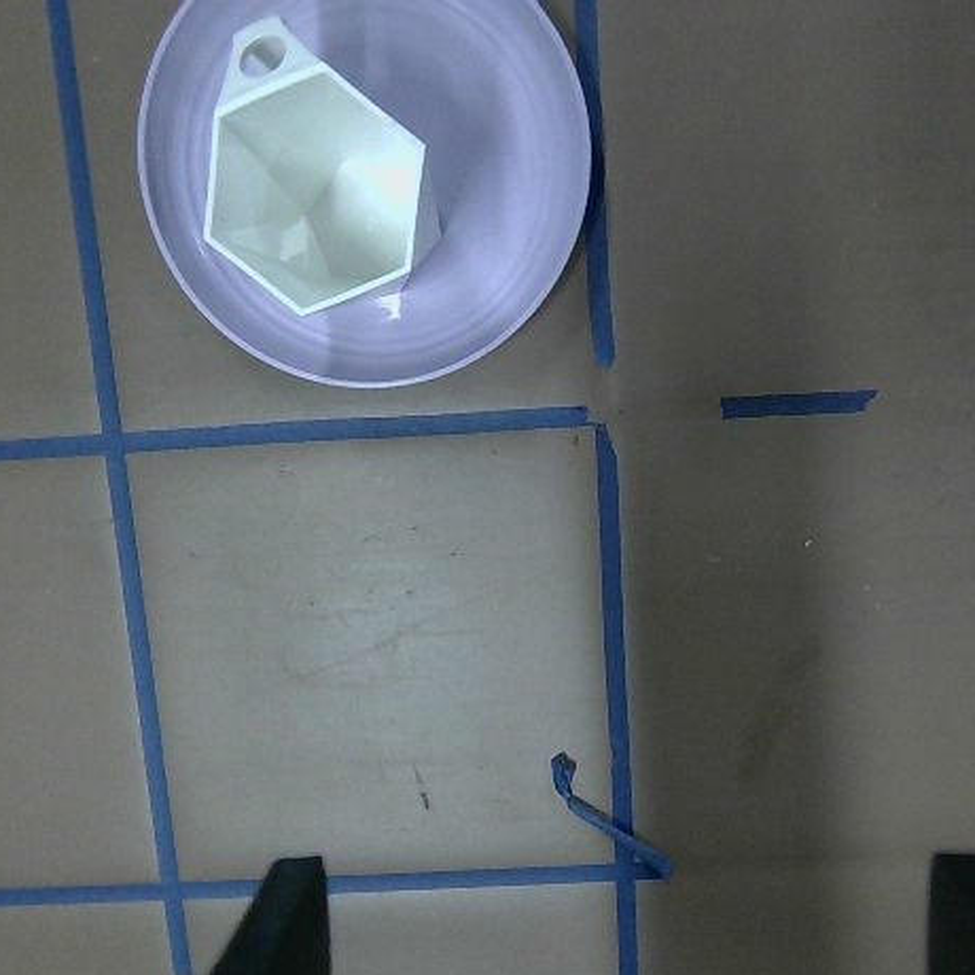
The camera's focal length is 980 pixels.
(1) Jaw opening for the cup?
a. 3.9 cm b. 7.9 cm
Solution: b
